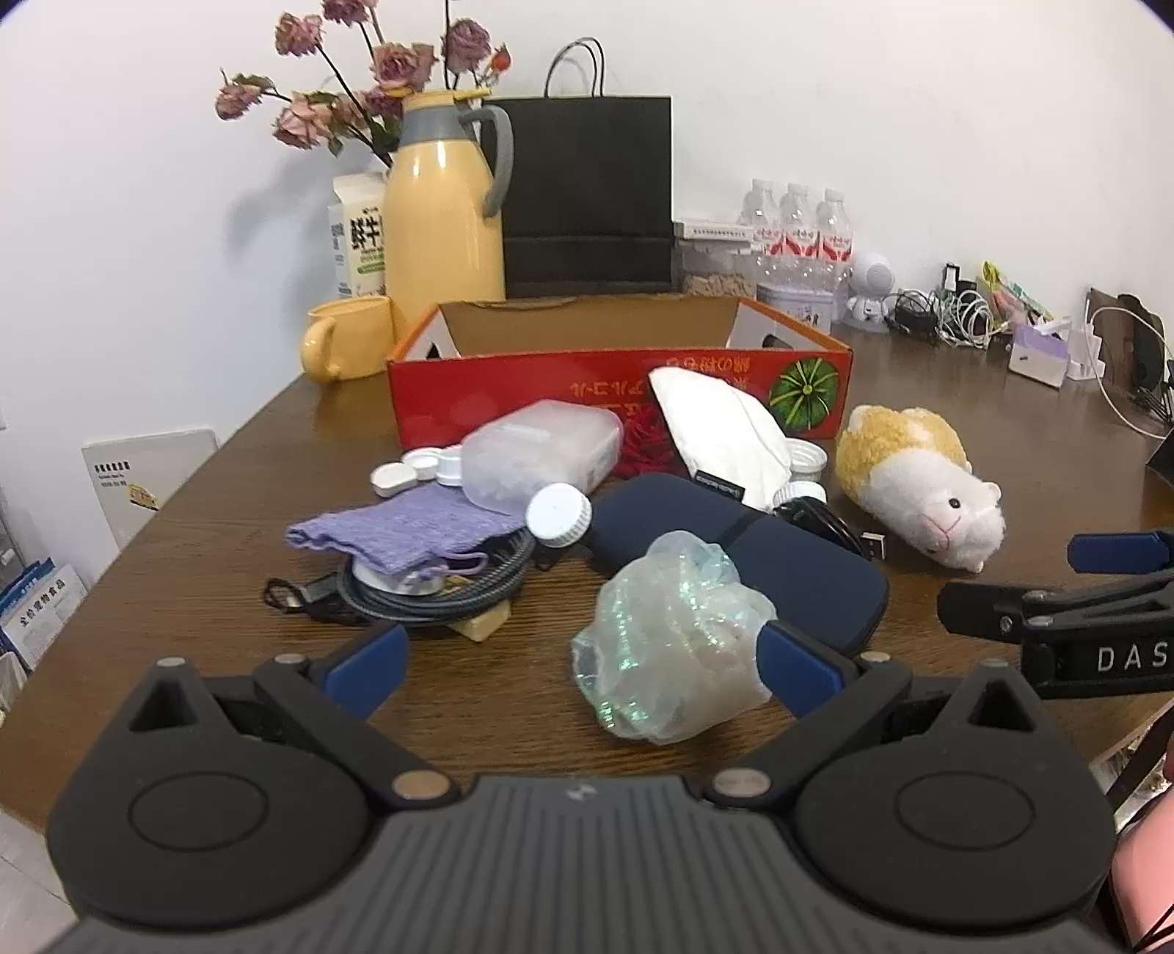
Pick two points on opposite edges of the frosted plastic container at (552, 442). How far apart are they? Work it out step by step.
Real span: about 9.9 cm
Opposite edges: (462, 482), (622, 426)
Span in the image = sqrt((622 - 462)^2 + (482 - 426)^2) = 170 px
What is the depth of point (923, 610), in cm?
22.4
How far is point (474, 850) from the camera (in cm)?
4.8
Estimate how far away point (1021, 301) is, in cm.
76.7
